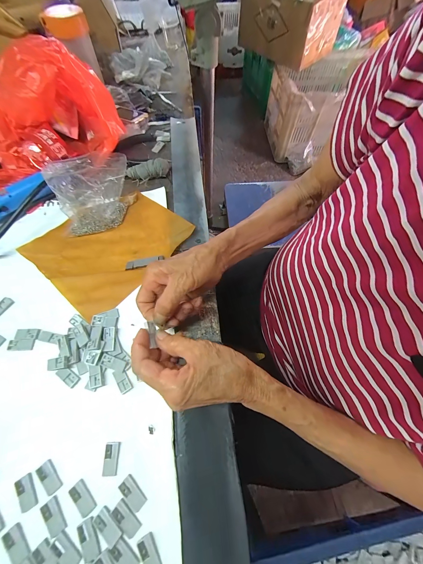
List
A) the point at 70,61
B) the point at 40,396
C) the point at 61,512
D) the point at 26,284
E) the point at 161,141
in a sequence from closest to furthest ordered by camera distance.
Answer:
the point at 61,512 < the point at 40,396 < the point at 26,284 < the point at 70,61 < the point at 161,141

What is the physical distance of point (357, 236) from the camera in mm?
190

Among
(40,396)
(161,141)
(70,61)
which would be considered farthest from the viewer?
(161,141)

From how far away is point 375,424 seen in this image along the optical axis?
200 millimetres

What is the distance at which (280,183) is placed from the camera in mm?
1187

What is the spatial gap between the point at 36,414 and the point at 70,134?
0.47m

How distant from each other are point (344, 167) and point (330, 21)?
152.5cm

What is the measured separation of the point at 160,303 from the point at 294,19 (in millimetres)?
1527

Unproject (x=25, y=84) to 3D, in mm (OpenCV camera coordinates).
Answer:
(-298, -317, 363)

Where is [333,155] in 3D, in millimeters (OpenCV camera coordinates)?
(135, -141, 251)

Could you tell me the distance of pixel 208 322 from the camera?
0.29 m

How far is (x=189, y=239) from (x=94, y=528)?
0.33 m

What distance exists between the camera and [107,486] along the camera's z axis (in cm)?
21.8

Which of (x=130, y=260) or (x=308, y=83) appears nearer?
(x=130, y=260)

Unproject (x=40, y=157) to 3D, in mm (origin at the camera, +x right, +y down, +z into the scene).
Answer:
(-306, -222, 405)

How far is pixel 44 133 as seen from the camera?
0.40 meters

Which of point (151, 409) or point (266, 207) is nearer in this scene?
point (151, 409)

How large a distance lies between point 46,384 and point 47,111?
0.46 m

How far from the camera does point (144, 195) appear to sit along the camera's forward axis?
389 mm

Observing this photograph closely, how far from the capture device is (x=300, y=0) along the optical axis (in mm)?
1003

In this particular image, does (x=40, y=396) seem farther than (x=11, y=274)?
No

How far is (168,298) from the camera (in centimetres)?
22.9

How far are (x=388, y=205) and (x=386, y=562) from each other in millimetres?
442
